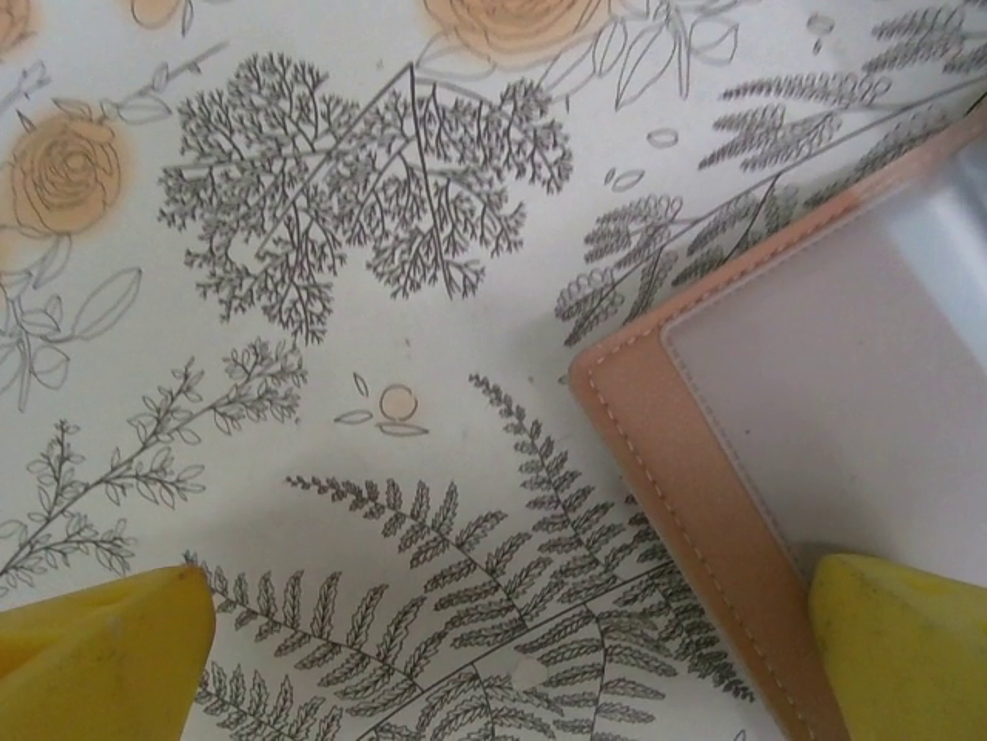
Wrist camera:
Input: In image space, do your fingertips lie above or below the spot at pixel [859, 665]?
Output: above
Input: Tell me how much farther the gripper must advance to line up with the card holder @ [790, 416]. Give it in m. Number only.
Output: 0.022
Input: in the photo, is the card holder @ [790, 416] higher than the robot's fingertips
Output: yes
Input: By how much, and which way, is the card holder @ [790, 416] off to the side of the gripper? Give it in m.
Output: right by 0.049
